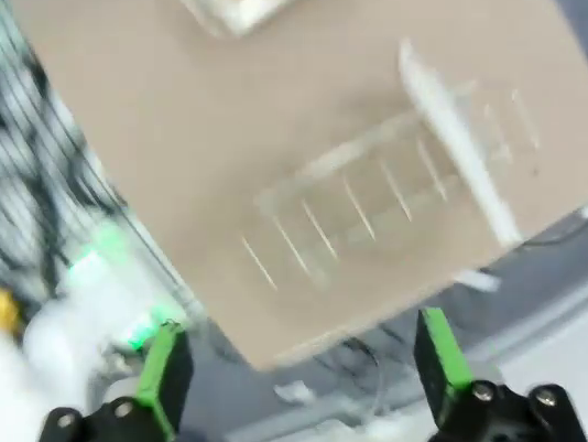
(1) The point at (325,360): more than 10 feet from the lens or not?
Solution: No.
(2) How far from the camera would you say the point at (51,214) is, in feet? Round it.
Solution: The depth is 2 feet.
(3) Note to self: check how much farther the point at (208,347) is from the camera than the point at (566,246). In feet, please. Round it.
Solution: Just about 1 foot.
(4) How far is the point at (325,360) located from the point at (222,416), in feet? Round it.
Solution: It's about 2 feet.
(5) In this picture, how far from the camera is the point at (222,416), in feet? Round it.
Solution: I'd estimate 6 feet.
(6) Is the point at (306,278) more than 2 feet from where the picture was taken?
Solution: No.
